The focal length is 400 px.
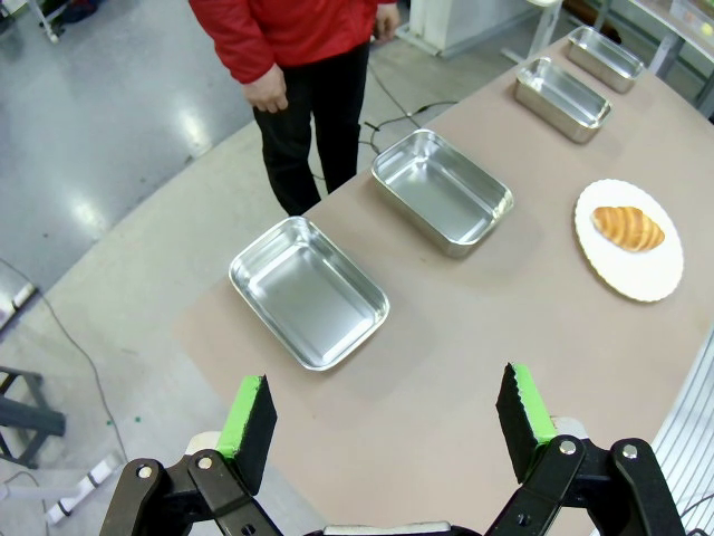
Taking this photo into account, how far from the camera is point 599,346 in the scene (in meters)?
0.491

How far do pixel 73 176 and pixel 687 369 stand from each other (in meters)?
2.584

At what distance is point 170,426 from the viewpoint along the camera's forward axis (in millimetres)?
1318

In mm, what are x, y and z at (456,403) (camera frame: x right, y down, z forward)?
(122, 159, 469)

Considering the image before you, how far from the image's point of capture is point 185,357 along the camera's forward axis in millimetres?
1430

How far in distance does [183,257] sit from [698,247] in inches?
67.94

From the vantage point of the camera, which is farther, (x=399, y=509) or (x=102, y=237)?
(x=102, y=237)

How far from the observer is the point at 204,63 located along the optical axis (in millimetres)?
2138

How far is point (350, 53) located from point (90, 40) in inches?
118.62

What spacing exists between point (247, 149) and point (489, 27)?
1646 millimetres

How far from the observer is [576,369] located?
48.0 cm

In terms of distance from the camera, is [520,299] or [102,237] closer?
[520,299]

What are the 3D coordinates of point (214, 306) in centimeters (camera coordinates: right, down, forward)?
(-19.3, 4.4, 52.7)

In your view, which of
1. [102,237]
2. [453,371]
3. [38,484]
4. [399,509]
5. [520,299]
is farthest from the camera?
[102,237]

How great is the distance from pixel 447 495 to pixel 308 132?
948 millimetres

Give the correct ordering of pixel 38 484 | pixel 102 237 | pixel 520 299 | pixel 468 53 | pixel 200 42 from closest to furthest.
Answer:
pixel 520 299, pixel 38 484, pixel 102 237, pixel 468 53, pixel 200 42

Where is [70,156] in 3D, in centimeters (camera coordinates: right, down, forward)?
(-167.3, -68.4, 188.0)

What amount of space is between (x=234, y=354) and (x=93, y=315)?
1.415 meters

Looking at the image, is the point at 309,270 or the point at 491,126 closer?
the point at 309,270

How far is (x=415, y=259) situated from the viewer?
21.70 inches

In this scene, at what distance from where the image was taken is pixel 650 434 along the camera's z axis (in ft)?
1.418

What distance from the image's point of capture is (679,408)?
0.546m

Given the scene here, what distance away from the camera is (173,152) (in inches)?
72.83
